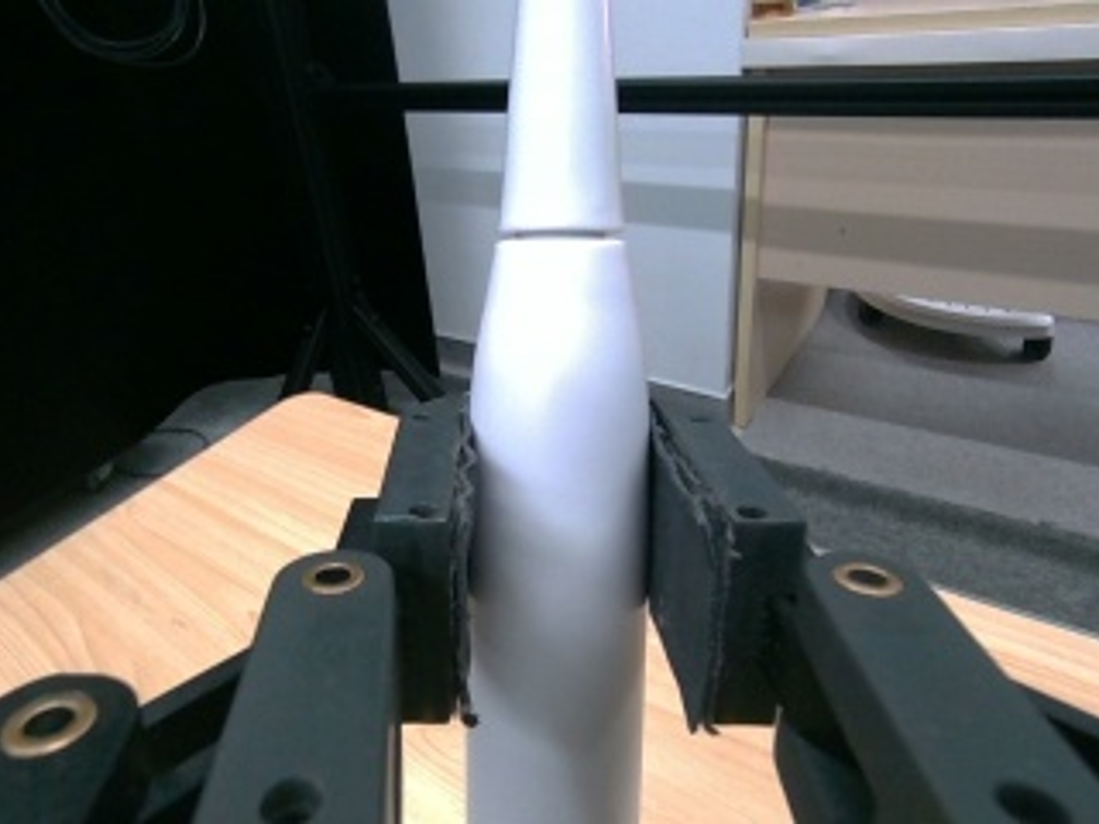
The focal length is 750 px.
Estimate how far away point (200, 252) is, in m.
1.38
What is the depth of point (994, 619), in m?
0.34
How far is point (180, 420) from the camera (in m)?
1.65
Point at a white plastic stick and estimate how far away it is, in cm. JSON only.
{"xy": [558, 389], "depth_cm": 9.0}
